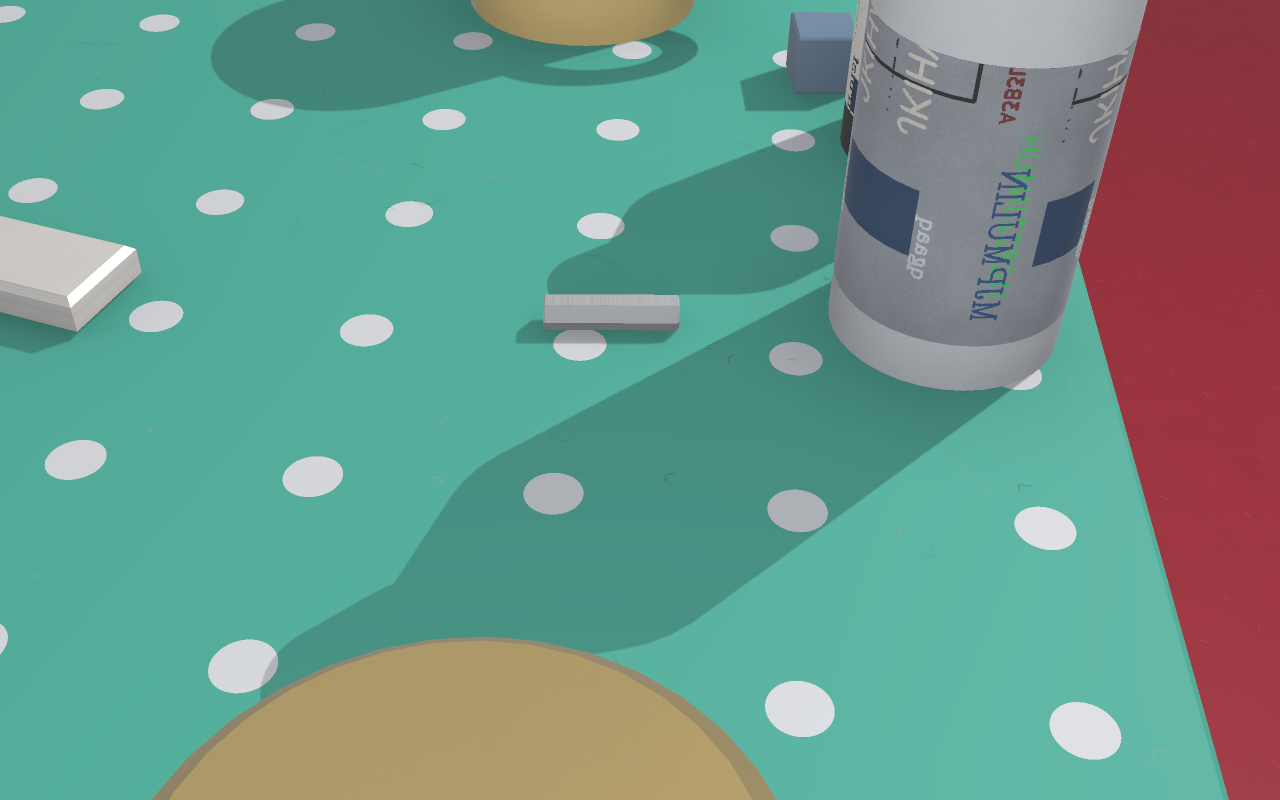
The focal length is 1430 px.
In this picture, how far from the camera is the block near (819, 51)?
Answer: 494 mm
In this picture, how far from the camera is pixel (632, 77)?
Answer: 511 mm
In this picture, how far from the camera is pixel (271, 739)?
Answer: 158 mm
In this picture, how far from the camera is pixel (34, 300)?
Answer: 386 mm
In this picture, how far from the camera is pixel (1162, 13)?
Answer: 2698 mm
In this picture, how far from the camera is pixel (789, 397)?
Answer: 377 mm
